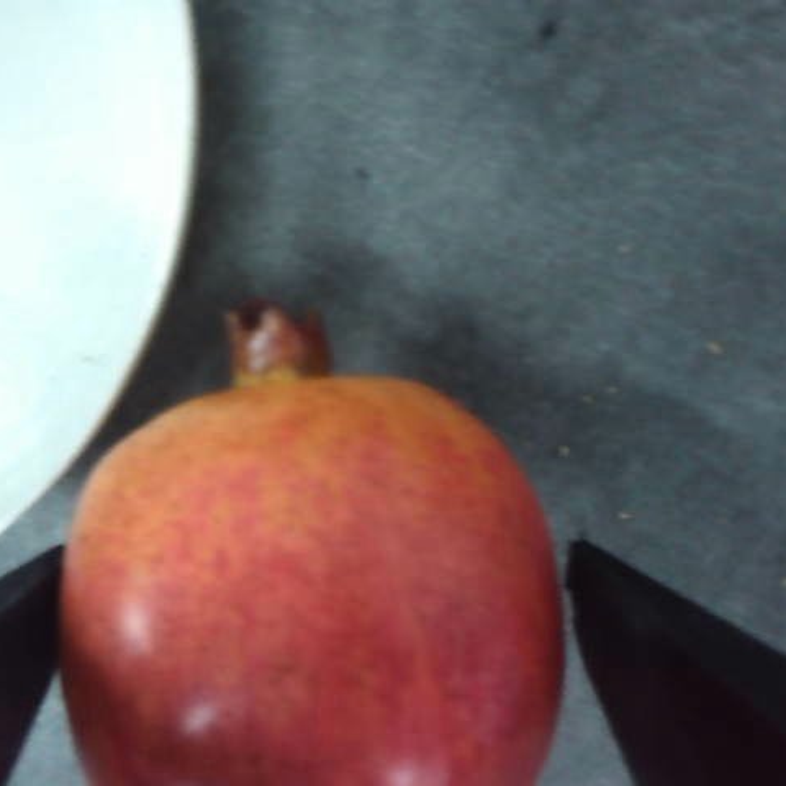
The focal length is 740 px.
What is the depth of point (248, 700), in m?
0.082
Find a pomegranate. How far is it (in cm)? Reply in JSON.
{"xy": [310, 596], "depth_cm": 8.4}
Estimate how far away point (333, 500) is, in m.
0.088
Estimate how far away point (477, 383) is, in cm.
14.8
